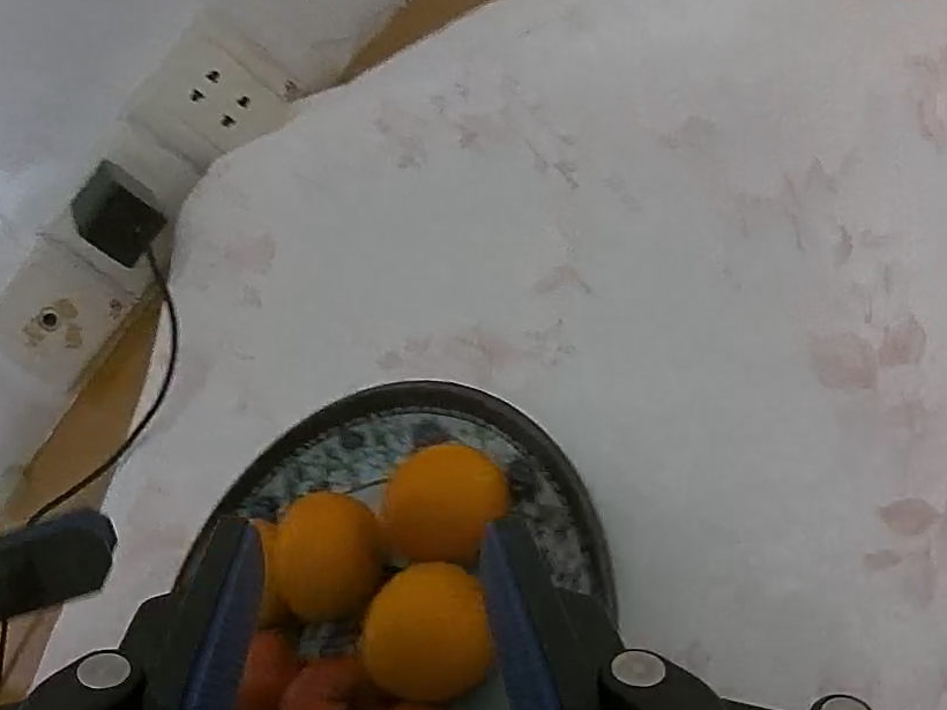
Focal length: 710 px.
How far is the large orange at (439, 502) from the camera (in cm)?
18.3
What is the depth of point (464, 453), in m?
0.177
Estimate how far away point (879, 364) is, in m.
0.139
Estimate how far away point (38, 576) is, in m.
0.155
